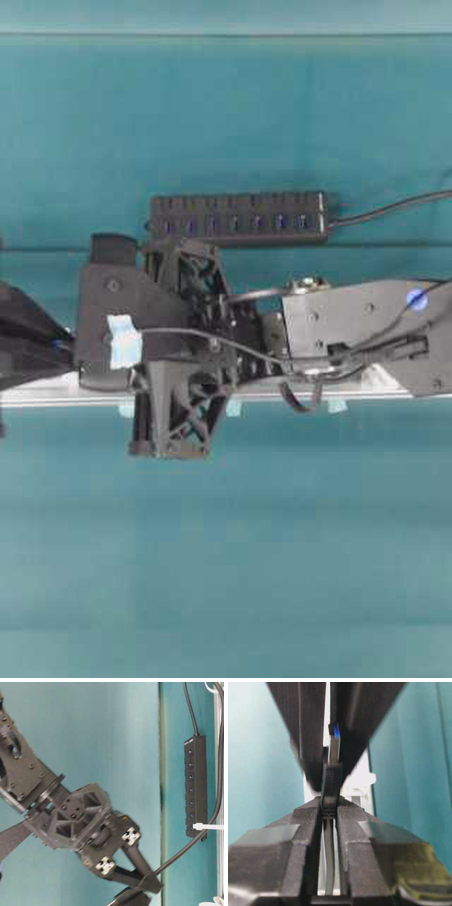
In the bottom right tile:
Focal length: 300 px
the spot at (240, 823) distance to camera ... 27 cm
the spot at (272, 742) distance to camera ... 29 cm
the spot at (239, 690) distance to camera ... 29 cm
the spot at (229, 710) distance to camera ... 29 cm
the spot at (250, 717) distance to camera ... 29 cm
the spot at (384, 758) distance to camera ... 31 cm
